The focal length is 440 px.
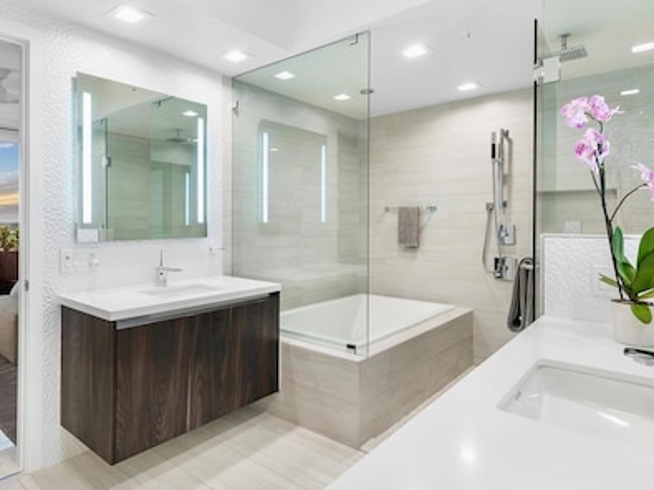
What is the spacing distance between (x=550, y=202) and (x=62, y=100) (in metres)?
2.47

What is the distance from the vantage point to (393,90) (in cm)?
385

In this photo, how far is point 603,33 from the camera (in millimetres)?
2128

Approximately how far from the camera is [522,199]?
396 centimetres

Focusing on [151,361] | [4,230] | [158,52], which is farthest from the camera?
[4,230]

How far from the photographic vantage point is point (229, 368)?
7.84ft

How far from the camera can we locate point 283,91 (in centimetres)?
301

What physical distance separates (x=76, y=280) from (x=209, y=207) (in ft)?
3.38

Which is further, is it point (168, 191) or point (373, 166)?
point (373, 166)

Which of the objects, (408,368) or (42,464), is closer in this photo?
(42,464)

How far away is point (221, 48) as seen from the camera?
2618mm

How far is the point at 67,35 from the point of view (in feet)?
7.02

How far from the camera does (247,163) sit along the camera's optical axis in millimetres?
3087

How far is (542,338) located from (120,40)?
8.40 feet

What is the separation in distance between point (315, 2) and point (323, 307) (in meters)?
1.87

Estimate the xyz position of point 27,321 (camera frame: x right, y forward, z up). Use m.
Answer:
(-1.53, 2.01, -0.39)

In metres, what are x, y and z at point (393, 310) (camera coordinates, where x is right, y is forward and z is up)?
(0.56, 4.21, -0.60)

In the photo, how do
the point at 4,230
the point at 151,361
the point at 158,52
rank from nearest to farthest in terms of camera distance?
the point at 151,361 → the point at 158,52 → the point at 4,230

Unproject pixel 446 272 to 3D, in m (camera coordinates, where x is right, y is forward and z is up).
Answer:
(1.04, 4.29, -0.25)

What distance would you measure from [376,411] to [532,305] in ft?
3.41

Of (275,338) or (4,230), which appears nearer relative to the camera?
(275,338)

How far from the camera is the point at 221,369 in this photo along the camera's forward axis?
92.2 inches

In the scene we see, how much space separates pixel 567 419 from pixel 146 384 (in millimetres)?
1629
